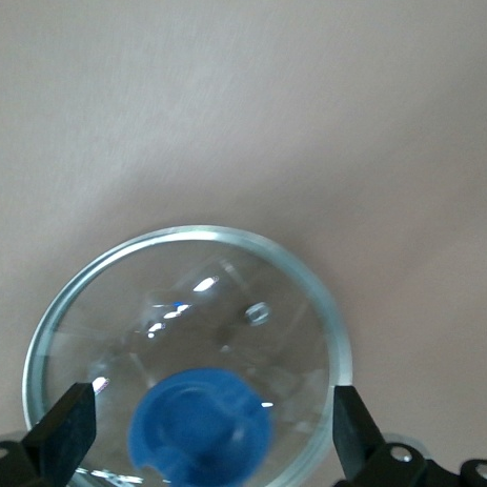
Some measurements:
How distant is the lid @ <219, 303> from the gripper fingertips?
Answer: 0.058 m.
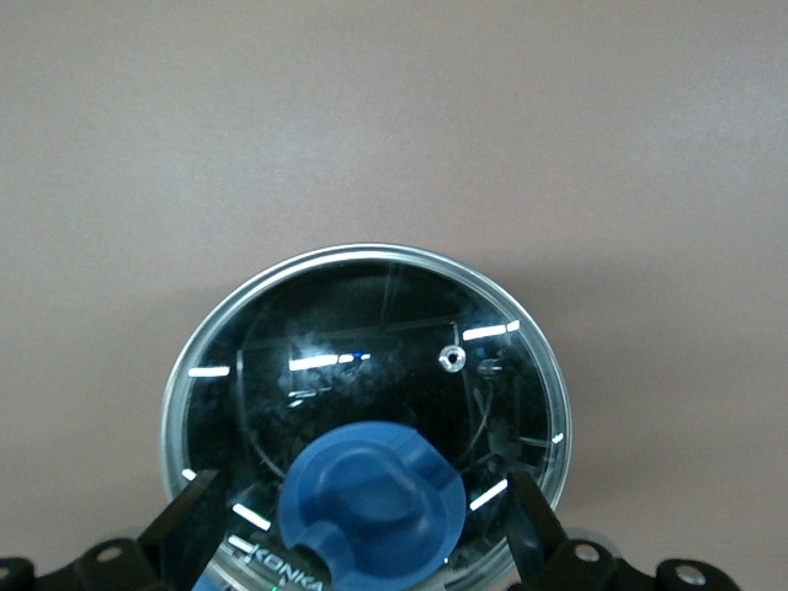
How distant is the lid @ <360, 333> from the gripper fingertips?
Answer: 0.059 m.
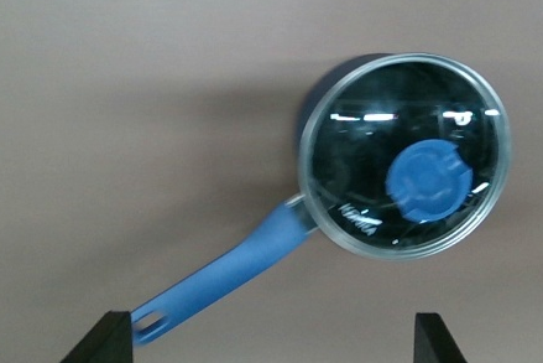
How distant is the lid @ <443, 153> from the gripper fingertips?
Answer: 0.204 m.
